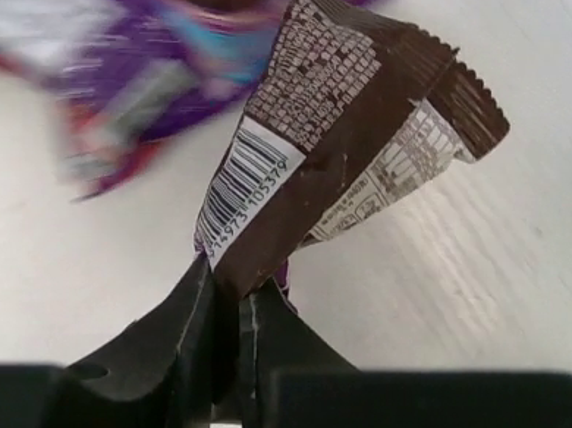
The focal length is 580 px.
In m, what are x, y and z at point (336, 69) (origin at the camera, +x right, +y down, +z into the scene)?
(0.010, -0.029, 0.116)

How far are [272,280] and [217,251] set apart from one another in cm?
1.3

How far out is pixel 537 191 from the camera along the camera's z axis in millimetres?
222

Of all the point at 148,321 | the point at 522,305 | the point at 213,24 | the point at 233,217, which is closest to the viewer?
the point at 148,321

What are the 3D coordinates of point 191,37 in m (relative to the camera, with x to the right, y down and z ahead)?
(-0.032, -0.059, 0.189)

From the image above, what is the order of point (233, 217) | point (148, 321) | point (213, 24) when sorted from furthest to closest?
point (213, 24) → point (233, 217) → point (148, 321)

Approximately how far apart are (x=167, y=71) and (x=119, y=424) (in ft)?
0.531

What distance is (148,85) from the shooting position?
188mm

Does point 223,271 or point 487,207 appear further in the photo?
point 487,207

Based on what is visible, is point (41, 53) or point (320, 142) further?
point (41, 53)

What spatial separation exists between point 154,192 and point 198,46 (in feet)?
0.236

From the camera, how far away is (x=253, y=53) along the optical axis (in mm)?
199

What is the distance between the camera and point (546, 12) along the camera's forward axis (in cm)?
22.1

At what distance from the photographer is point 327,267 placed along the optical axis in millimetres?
230

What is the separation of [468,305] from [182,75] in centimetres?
13.7

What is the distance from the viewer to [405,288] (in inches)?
8.94

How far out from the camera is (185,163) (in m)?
0.236

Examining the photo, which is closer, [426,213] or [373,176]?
[373,176]

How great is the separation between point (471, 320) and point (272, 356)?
6.36 inches

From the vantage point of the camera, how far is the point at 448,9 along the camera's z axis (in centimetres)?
22.5

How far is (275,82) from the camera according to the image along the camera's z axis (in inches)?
4.64

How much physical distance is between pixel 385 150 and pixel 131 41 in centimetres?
10.8

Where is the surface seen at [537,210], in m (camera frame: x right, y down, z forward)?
(0.095, -0.001, 0.222)
